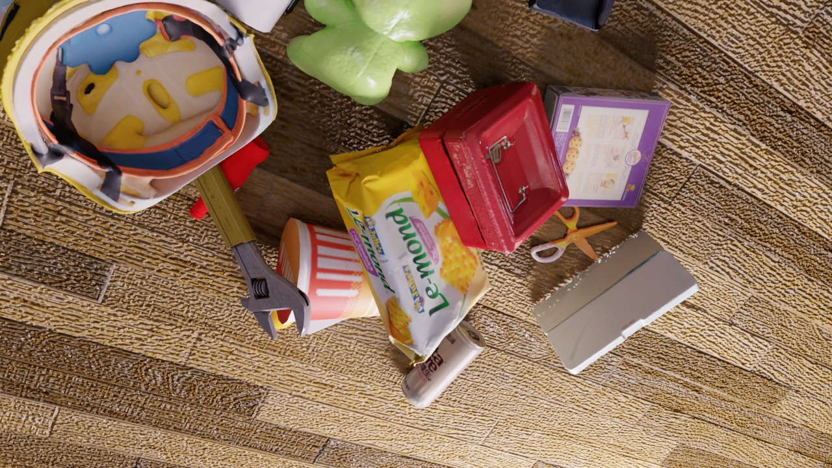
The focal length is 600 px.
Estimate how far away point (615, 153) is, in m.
0.72
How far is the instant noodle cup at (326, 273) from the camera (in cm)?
72.2
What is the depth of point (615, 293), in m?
0.78
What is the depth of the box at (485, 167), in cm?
66.5
